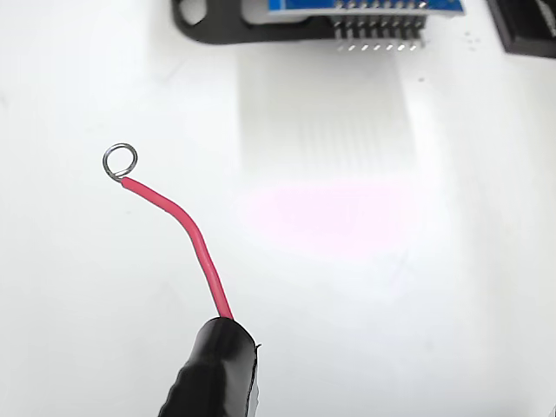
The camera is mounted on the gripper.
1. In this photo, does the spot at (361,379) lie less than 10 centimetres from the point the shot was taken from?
Nope
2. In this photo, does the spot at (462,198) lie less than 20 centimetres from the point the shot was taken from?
Nope
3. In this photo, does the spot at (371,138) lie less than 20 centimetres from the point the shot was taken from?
Nope
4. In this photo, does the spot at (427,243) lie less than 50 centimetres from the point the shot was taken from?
Yep
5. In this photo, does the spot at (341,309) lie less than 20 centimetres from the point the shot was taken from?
Nope
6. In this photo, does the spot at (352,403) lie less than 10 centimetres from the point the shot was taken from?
Nope
